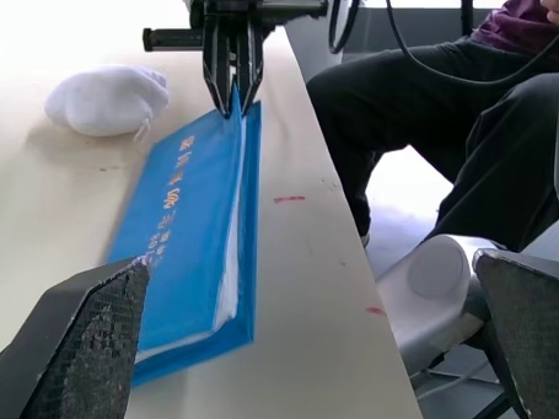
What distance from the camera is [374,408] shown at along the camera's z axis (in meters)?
0.21

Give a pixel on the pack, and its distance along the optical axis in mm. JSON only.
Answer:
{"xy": [187, 227], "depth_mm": 223}

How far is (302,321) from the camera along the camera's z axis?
0.24m

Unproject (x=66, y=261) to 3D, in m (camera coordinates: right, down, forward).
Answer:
(-0.115, 0.028, 0.258)

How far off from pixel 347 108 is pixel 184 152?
0.67m

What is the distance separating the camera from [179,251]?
0.21m

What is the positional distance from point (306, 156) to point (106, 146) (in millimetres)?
145

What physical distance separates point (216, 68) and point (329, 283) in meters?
0.15

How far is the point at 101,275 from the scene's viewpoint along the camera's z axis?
81 mm

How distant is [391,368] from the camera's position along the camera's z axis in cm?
22.5

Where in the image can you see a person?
[465, 134]

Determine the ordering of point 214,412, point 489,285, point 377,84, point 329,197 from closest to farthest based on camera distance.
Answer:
point 489,285
point 214,412
point 329,197
point 377,84

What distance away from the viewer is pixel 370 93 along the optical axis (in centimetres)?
91.3

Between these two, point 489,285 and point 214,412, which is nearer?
point 489,285

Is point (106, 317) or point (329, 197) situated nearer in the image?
point (106, 317)

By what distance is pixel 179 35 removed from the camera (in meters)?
0.35

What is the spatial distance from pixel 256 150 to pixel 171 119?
0.14m

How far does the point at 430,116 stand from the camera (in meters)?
0.91

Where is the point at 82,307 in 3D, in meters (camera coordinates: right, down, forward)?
(-0.029, 0.014, 0.069)
